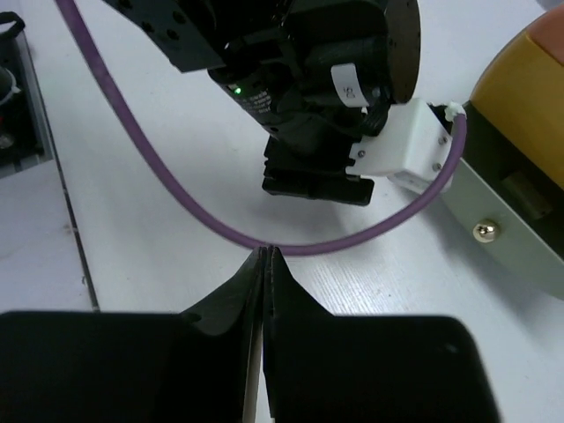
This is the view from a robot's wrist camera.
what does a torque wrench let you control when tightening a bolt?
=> How much torque is applied
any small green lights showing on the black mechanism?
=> Yes, there are several small green lights on it.
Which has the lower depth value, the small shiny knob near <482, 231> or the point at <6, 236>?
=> The small shiny knob near <482, 231>
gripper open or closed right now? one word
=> Closed
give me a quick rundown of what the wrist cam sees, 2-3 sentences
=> Dark gripper fingers fill the bottom of the frame over a pale, smooth surface. Beyond them is a black mechanism with small green lights and a white block attached, with a purple cable or tube curving across the view. At the right is part of a grey-green housing with a rounded yellow-orange piece, and a dark object is cut off at the left edge.
